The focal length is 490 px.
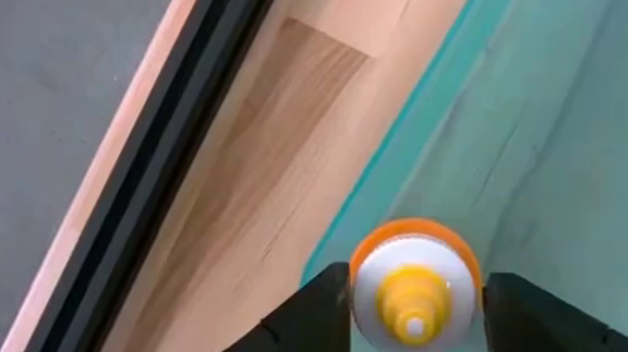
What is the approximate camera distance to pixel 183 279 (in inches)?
8.35

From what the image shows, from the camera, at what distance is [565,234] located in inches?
7.05

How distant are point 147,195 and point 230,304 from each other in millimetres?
55

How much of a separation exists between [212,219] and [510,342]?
150 mm

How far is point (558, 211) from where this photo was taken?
0.592 ft

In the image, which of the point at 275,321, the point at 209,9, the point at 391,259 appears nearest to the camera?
the point at 275,321

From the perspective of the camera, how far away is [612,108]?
0.586ft

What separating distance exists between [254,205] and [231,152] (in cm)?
2.5

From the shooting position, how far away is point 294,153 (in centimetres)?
20.6

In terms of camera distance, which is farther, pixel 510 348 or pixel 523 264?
pixel 523 264

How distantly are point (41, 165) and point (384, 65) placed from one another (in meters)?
1.23

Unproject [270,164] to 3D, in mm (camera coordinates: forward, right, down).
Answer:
(208, -17, -5)

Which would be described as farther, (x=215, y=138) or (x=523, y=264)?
(x=215, y=138)

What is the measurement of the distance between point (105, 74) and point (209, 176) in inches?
43.57

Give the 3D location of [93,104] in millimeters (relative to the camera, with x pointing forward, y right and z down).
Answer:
(1207, -504, -164)

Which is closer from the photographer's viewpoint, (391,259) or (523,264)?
(391,259)

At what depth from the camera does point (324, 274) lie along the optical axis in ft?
0.33

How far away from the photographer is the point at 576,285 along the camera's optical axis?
17.7cm

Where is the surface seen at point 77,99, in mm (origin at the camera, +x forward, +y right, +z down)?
(1218, -545, -176)

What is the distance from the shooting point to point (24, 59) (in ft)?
4.12

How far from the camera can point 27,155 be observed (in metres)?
1.24

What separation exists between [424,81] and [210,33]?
0.09 m

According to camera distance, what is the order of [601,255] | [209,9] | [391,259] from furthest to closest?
[209,9], [601,255], [391,259]
